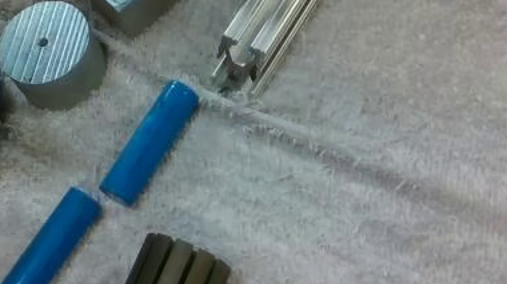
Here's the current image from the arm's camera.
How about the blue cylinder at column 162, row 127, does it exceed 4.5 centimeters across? no
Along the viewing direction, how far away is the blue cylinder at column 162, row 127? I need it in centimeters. It's roughly 38.9 centimeters from the lens.
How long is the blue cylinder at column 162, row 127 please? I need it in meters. Looks like 0.066 meters.
